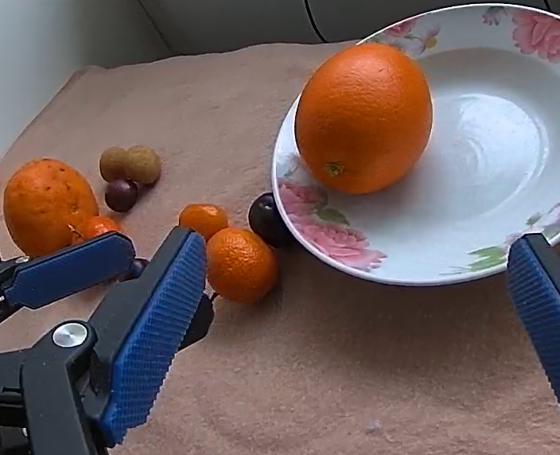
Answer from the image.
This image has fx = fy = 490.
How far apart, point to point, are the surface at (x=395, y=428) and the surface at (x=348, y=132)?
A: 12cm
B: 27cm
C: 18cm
A

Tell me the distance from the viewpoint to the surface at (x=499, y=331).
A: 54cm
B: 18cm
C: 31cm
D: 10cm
B

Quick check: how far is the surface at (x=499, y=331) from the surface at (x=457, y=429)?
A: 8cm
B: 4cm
B

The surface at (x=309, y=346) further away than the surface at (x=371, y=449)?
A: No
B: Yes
B

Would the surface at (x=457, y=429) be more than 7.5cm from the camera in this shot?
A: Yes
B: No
A

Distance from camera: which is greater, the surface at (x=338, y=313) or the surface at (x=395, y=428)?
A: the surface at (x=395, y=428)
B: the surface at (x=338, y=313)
B

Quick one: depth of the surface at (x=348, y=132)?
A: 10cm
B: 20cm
B

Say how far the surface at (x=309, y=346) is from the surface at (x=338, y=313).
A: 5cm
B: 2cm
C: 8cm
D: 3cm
B

